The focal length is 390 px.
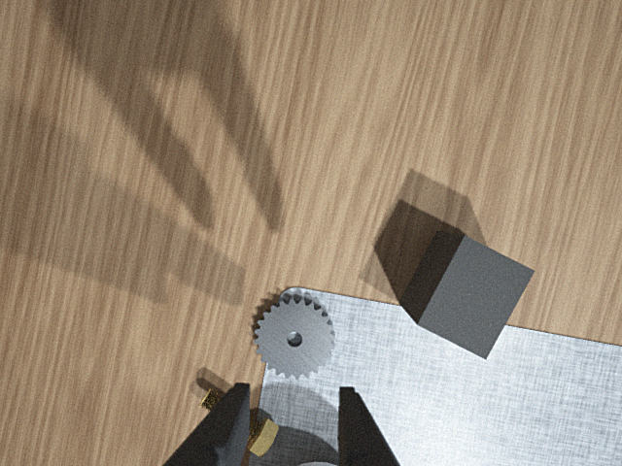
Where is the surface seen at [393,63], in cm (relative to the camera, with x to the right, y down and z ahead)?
(4.7, -9.8, 22.7)

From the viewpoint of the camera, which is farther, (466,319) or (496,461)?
(496,461)

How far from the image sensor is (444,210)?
231 mm

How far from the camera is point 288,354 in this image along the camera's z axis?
0.230m

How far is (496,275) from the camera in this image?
0.611 feet

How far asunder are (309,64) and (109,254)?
0.164 m

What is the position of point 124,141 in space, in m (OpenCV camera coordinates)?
(-0.110, -0.054, 0.233)

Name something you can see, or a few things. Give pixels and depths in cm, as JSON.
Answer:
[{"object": "gear", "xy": [288, 350], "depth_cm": 22.9}, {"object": "bolt", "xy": [258, 429], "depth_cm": 22.7}, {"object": "block", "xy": [465, 291], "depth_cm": 18.7}]

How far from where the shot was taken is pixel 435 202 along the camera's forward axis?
23.1 centimetres

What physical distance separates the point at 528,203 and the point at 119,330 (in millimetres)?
256

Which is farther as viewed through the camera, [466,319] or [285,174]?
[285,174]

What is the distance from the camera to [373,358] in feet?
0.774

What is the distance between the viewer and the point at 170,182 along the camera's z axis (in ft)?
0.767

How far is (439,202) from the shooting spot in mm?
231

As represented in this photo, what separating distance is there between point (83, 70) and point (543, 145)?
0.893 ft

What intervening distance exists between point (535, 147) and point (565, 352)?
123 mm

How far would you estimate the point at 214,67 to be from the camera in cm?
22.9
